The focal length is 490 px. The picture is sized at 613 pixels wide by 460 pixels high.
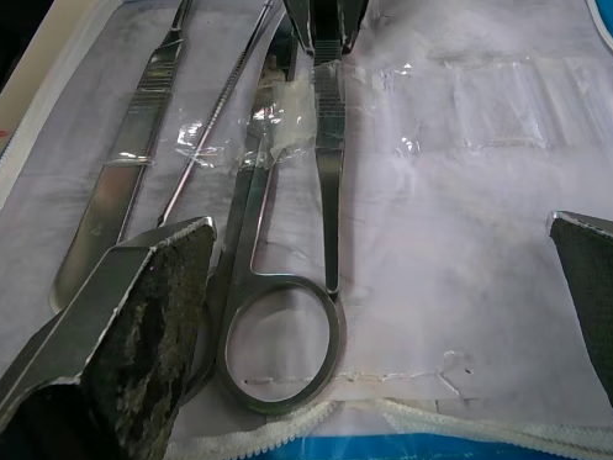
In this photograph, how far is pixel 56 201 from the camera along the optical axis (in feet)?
0.405

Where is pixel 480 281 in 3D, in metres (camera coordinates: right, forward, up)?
(0.036, 0.098, -0.011)

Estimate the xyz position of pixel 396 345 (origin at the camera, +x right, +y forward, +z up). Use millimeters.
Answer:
(17, 92, -22)

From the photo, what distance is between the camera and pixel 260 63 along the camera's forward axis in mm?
149

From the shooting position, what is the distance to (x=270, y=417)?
0.087m

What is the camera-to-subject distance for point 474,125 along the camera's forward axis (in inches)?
4.80

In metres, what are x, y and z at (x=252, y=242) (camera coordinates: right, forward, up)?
(-0.012, 0.110, -0.003)

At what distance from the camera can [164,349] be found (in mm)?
75

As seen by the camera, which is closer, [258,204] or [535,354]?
[535,354]

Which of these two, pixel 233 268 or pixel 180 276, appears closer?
pixel 180 276

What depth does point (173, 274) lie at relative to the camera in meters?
0.080

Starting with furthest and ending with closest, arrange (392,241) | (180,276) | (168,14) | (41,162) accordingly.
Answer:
(168,14) > (41,162) > (392,241) > (180,276)

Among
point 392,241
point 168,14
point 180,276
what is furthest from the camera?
point 168,14

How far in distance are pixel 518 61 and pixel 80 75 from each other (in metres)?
0.134

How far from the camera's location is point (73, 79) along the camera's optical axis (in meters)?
0.151

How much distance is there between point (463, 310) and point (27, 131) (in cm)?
12.5

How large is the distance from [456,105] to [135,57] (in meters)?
0.106

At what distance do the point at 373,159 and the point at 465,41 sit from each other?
0.058m

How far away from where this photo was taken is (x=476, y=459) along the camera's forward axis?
3.12 inches

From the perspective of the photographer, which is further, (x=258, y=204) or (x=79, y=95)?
(x=79, y=95)

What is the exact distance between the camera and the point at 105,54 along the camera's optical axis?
0.520ft

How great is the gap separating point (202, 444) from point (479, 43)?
0.132 metres

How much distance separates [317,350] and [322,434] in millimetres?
16
